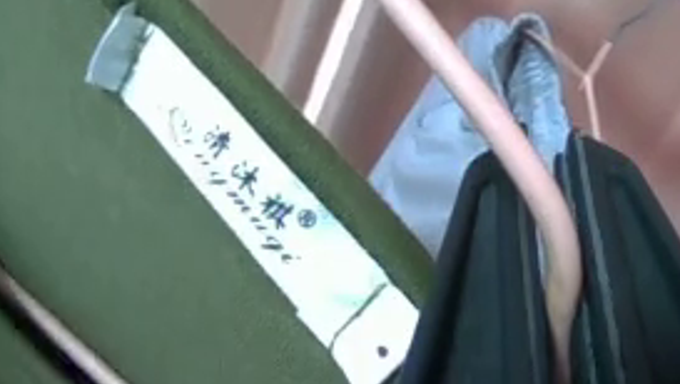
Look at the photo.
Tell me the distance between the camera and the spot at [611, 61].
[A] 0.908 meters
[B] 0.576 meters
B
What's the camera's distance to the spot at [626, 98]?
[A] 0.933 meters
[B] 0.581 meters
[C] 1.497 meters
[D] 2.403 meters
B
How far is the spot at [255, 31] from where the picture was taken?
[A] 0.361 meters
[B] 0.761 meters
B
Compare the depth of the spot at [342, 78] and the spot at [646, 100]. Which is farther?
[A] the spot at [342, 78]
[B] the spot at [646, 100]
A
